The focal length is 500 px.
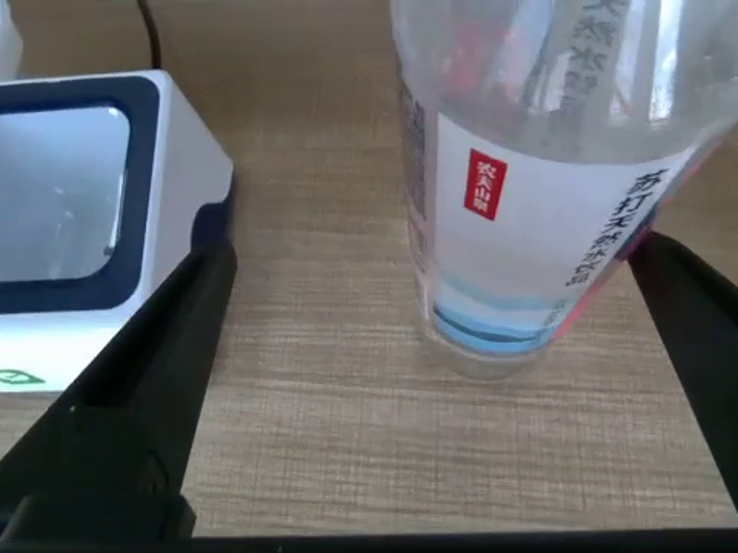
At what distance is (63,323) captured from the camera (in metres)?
0.165

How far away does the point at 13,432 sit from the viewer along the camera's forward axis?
210mm

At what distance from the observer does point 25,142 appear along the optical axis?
0.192 meters

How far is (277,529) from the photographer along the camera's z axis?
0.618 ft

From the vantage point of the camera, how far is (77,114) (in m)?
0.189

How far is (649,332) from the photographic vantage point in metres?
0.203

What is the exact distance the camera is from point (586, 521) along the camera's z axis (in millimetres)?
178

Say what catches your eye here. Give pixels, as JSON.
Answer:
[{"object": "white scanner", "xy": [39, 231]}, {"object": "clear water bottle", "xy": [561, 169]}]

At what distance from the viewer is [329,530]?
0.187m
